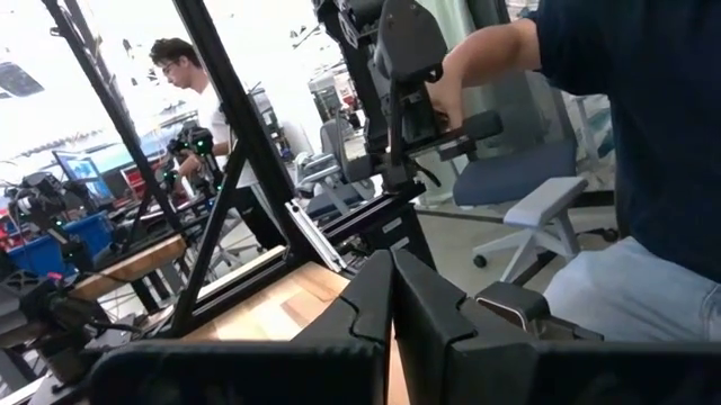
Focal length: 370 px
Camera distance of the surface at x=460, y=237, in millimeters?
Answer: About 2478mm.
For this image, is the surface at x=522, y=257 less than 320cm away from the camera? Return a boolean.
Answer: True
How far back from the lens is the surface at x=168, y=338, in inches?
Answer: It's roughly 21.8in from the lens.
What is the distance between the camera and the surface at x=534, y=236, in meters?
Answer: It's 1.774m away.
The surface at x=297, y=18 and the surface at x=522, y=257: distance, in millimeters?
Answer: roughly 3442mm
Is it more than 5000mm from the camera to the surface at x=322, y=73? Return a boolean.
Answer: False
